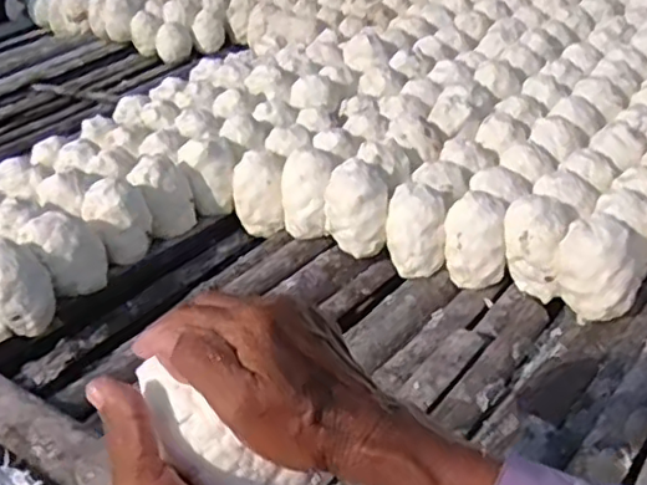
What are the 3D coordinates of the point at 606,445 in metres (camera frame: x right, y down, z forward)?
(0.248, 0.178, 0.644)

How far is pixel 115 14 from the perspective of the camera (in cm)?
156.3

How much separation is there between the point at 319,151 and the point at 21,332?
0.419 m

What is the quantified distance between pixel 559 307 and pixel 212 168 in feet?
1.578

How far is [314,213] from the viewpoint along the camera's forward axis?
36.98 inches

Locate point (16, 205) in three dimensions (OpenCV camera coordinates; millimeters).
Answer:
(-366, -44, 893)

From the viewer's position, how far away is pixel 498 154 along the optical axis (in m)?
0.997

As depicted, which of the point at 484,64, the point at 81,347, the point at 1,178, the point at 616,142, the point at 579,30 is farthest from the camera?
the point at 579,30

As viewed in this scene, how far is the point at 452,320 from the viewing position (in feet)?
2.712

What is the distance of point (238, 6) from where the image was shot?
1543mm

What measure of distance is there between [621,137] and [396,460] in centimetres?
73.7

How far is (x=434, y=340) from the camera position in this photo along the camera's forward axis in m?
0.814

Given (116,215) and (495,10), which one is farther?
(495,10)

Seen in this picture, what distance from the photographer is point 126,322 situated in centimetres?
89.6

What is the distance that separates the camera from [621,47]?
3.906ft

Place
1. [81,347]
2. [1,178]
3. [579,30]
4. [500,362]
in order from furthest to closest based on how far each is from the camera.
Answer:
[579,30], [1,178], [81,347], [500,362]

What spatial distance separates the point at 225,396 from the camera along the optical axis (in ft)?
1.135

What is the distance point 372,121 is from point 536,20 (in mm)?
464

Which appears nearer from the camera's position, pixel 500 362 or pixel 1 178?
pixel 500 362

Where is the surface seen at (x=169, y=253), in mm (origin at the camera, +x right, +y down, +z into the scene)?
(-200, 14, 972)

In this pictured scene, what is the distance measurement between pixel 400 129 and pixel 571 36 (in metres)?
0.468

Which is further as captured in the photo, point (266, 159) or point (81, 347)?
point (266, 159)

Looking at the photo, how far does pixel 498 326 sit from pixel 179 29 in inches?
39.62
